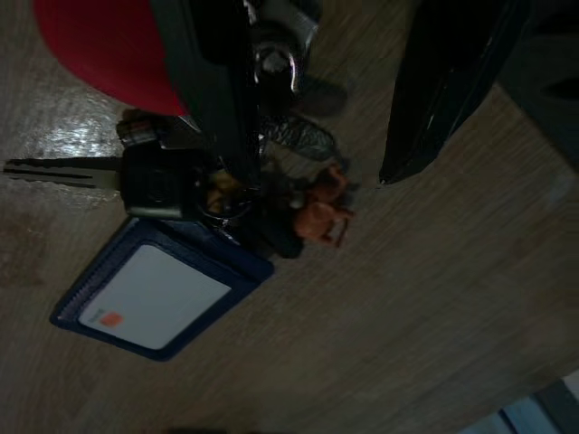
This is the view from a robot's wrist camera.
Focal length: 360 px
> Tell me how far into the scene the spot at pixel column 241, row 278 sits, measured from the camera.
Close to 18.4 centimeters.
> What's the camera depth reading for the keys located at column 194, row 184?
The depth is 13.7 centimeters.
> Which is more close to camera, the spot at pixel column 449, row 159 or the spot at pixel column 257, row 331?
Should be the spot at pixel column 449, row 159.
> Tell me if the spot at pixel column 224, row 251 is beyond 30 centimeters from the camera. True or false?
False.
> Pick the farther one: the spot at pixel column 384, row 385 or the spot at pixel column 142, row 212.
The spot at pixel column 384, row 385 is the more distant one.
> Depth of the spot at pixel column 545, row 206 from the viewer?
The camera is 20.3 centimeters from the spot at pixel column 545, row 206.
